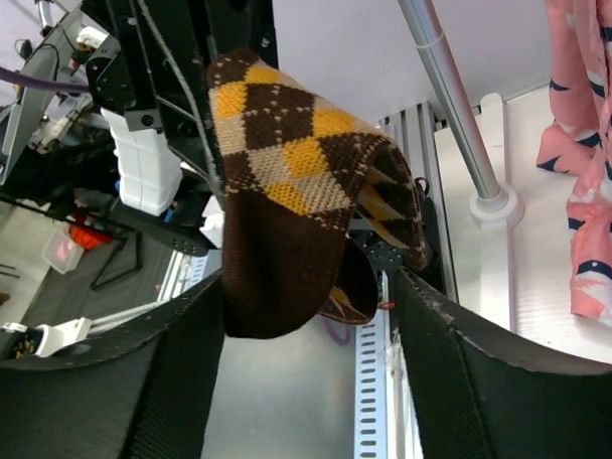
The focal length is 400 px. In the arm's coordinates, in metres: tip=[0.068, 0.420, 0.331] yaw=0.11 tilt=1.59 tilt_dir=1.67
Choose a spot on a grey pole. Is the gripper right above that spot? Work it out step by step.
Grey pole: at (443, 97)
Where the gripper would land: (500, 438)
Gap right in the picture: about 0.062 m (measured parallel to the ground, though from here the point appears left of the landing spot)
Gap up in the picture: about 0.222 m
Picture right, in the arm's axes = (cos(yaw), sin(yaw)) = (cos(0.11), sin(0.11)) = (0.994, 0.110)
Picture up, in the arm's axes = (-sin(yaw), cos(yaw)) = (-0.110, 0.994)
Move = gap right * picture right + gap up * picture up = 0.062 * (0.994, 0.110) + 0.222 * (-0.110, 0.994) = (0.037, 0.227) m
New position = tip + move = (0.068, 0.420) + (0.037, 0.227) = (0.105, 0.647) m
Length of the move = sqrt(0.037^2 + 0.227^2) = 0.230 m
Lined up (within 0.02 m)? 0.230 >= 0.02, so no
